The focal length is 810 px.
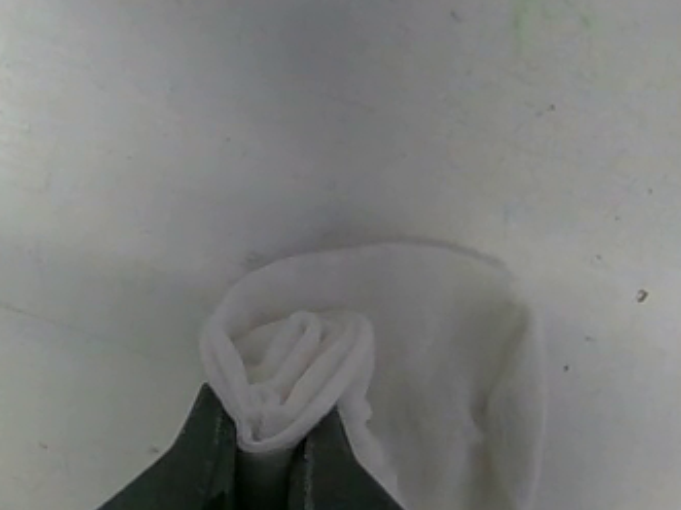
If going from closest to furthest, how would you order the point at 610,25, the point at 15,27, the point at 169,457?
the point at 169,457, the point at 15,27, the point at 610,25

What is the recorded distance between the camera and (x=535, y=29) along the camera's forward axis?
5.79 inches

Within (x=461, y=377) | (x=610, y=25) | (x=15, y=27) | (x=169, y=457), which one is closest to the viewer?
(x=169, y=457)

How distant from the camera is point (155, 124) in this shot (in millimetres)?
137

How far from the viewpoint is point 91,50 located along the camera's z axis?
0.13 meters

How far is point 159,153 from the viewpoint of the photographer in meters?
0.14

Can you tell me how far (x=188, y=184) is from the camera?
0.14 meters

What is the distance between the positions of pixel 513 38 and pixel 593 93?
0.02m

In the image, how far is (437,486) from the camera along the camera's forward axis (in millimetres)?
188

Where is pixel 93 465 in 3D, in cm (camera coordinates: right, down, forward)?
(-5.2, 4.4, 16.4)

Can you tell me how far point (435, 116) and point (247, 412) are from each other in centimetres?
6.4

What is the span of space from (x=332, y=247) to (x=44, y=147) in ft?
0.18

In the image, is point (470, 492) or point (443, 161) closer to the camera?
point (443, 161)

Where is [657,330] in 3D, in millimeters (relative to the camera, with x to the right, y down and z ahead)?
(73, 17, 186)

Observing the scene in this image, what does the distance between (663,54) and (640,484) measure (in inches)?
4.43

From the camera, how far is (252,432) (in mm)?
120

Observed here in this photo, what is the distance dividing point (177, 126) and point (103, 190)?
17 mm

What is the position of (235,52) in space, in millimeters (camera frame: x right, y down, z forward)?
(-18, -33, 136)

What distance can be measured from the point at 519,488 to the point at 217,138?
0.379ft

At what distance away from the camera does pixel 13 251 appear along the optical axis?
0.14 meters

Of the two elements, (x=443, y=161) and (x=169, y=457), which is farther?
(x=443, y=161)

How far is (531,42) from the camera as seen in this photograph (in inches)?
5.82

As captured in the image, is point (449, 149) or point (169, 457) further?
point (449, 149)
